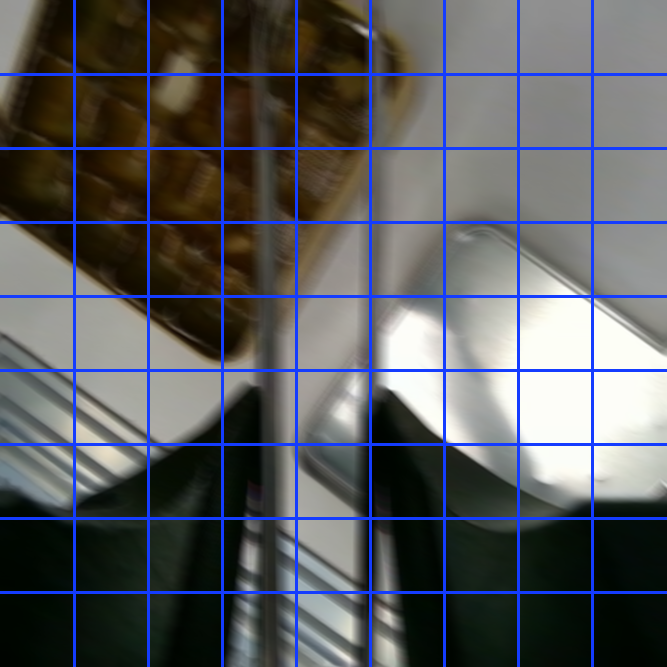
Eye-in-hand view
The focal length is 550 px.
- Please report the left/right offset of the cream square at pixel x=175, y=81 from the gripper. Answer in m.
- Maybe 0.080m left.
